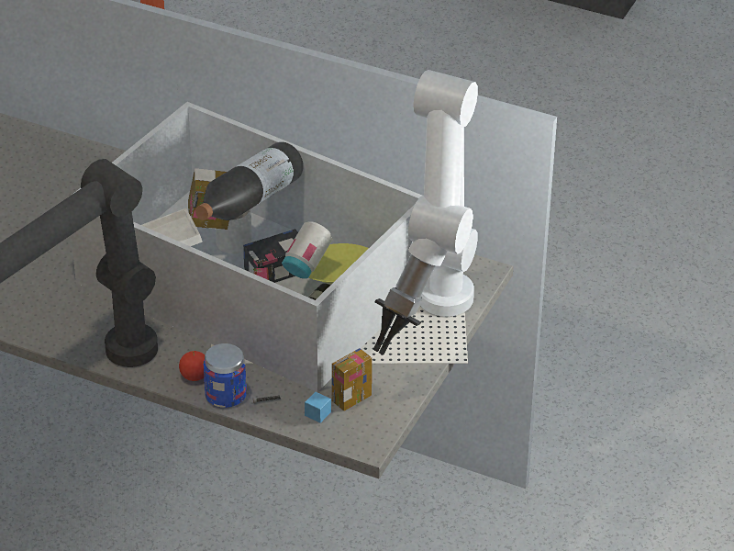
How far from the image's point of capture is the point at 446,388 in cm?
511.5

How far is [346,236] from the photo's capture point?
457.8 centimetres

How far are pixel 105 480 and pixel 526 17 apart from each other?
7.526 feet

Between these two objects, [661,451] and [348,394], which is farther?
[661,451]

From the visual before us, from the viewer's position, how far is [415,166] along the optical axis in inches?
187.12

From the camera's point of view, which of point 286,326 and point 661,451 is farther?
point 661,451

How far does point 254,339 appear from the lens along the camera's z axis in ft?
14.102

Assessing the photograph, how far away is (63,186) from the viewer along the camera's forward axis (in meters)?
4.776

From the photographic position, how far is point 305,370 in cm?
426.2

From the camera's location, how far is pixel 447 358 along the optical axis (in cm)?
435.6

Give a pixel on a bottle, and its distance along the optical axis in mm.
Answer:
(250,182), 4371 mm

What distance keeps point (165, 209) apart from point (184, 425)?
32.41 inches

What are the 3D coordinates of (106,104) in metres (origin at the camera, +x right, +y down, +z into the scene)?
(-0.598, -0.393, 5.050)

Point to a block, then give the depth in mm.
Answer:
(317, 407), 4192 mm

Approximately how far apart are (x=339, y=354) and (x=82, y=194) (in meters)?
0.616

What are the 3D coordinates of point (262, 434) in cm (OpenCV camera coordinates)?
(-19.9, 30.5, 420.7)

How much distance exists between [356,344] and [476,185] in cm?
54.7

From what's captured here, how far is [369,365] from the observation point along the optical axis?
4215 millimetres

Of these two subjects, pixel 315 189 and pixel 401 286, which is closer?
pixel 401 286
